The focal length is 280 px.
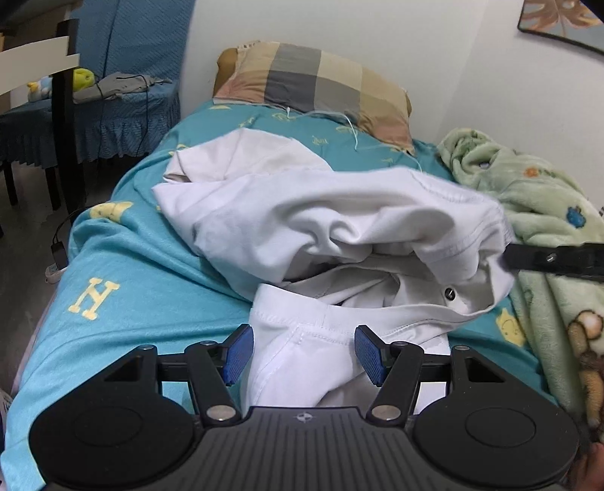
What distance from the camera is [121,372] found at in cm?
7.0

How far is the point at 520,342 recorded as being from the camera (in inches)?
13.20

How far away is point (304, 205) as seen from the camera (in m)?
0.171

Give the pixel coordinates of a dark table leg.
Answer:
[66, 121]

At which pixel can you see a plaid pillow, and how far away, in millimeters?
(321, 83), 847 millimeters

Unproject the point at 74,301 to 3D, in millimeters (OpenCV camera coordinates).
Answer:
(-215, 36, 196)

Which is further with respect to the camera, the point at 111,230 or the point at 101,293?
the point at 111,230

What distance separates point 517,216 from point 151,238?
24.19 inches

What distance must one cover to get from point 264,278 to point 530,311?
414 millimetres

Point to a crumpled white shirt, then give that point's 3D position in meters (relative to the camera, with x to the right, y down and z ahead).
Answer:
(321,223), at (0.010, -0.023, 0.163)

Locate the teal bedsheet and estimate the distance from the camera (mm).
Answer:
[125, 287], 220 mm

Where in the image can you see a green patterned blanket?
(540,212)

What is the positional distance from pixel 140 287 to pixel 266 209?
0.145 metres

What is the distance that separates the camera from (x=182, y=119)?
1111mm

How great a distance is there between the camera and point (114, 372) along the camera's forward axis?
0.223 feet

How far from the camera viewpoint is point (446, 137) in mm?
836

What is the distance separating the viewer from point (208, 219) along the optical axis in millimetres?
217

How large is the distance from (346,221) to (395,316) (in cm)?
6.5

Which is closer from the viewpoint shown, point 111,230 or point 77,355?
point 77,355

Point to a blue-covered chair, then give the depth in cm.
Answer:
(122, 119), 68.8 cm

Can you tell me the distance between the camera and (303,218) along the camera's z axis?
0.555ft

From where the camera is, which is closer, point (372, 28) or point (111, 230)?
point (111, 230)

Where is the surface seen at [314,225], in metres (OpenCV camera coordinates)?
(0.006, -0.022, 0.166)
